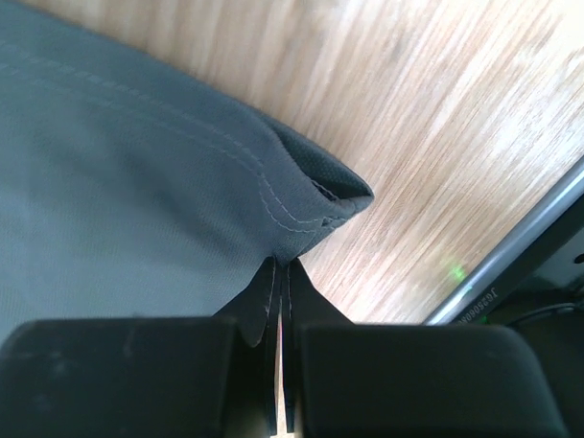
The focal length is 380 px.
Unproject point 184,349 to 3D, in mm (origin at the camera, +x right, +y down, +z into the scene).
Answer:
(-10, 12, 33)

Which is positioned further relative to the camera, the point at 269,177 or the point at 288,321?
the point at 269,177

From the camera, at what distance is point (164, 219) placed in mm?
140

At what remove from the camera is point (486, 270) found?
173mm

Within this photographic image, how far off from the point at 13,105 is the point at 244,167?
2.77 inches

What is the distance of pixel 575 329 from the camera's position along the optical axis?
6.21 inches

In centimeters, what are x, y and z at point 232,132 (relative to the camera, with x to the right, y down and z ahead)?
(-1.9, -2.7, 11.9)

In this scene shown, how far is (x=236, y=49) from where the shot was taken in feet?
0.348

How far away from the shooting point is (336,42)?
10.7 cm

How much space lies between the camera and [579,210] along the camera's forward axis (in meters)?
0.151

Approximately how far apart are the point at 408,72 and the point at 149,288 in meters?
0.133

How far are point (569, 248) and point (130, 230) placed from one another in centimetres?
18.0

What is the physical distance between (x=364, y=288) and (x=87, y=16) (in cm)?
14.6

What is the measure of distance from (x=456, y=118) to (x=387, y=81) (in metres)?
0.029

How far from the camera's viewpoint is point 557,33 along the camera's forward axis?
0.364ft

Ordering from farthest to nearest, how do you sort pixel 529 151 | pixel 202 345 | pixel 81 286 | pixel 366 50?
pixel 81 286 > pixel 529 151 > pixel 366 50 > pixel 202 345

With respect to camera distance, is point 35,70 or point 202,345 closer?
point 202,345

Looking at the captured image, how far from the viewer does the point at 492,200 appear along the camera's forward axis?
0.148 meters

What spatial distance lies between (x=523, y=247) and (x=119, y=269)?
17.5 cm

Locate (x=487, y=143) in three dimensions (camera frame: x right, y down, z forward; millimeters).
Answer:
(69, -27, 132)

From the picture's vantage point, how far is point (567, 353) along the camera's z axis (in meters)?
0.152

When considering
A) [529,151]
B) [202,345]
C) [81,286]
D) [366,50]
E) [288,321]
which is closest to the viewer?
[202,345]
